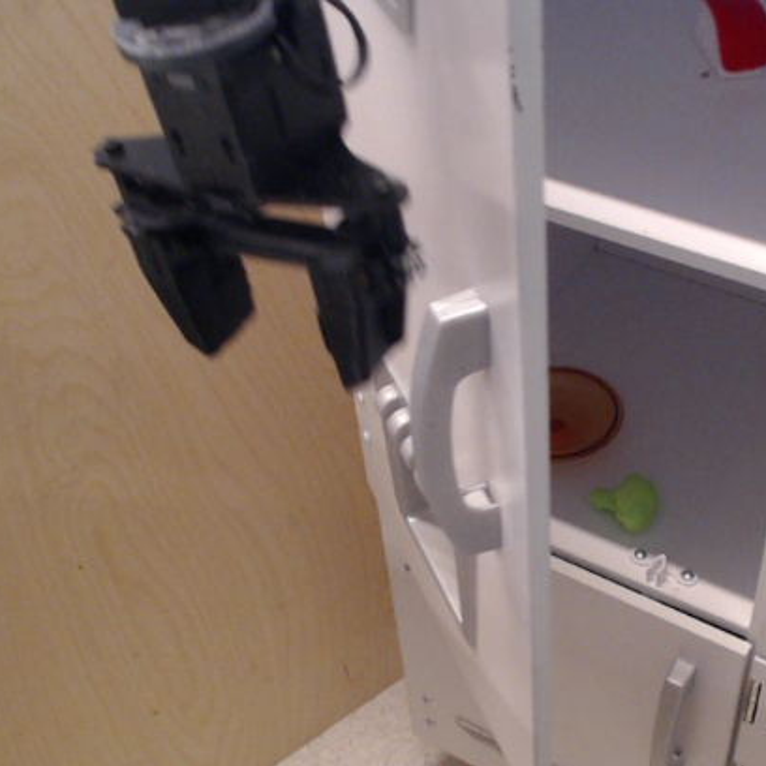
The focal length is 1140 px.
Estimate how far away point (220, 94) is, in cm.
28.6
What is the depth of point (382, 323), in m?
0.350
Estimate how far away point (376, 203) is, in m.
0.300
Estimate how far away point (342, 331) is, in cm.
32.7
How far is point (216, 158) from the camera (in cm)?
30.2
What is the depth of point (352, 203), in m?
0.301
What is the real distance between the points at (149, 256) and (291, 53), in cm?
7.7
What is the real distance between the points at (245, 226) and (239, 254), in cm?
1.0
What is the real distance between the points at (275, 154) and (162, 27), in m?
0.043
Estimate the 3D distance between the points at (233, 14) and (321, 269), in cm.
6.8
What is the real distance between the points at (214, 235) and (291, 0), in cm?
7.2
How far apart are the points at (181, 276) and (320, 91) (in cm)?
7.1
